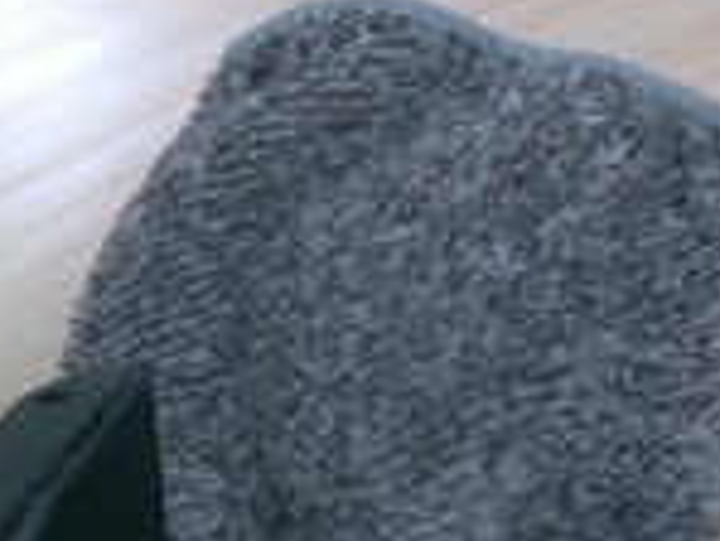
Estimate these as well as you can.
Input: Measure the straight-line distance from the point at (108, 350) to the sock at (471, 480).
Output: 51 millimeters
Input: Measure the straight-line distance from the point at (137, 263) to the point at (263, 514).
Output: 39 millimeters
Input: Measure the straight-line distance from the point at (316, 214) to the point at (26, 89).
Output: 99 millimeters
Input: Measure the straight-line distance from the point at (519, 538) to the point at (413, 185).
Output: 51 millimeters
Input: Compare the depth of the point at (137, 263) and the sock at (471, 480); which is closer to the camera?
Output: the sock at (471, 480)
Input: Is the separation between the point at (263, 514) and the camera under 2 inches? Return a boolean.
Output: false
